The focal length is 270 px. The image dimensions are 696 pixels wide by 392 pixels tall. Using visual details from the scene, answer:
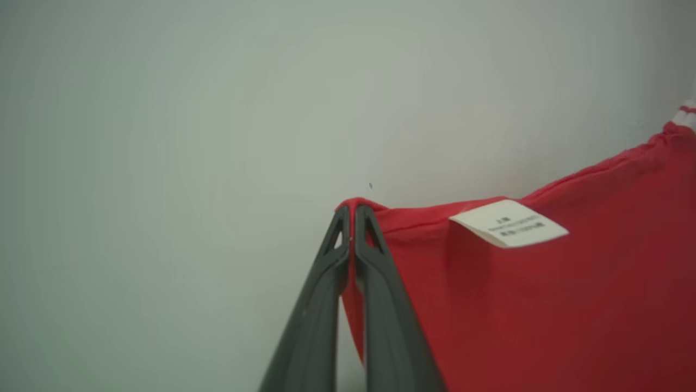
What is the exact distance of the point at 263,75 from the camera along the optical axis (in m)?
0.313

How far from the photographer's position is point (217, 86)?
0.303 m

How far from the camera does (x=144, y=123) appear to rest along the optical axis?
291 millimetres

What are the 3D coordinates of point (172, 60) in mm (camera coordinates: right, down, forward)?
(-199, -169, 291)

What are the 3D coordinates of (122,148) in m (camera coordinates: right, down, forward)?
(-0.257, -0.067, 0.290)

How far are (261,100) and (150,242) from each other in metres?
0.221

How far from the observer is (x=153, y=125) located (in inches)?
11.53

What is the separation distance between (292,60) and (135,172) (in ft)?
0.753

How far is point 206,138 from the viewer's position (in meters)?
0.304

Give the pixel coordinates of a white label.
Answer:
(508, 223)

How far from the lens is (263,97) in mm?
316

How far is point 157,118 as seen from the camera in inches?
11.52

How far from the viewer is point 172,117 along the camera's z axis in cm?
29.5

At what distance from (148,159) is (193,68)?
4.61 inches

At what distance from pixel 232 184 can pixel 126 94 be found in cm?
15.2
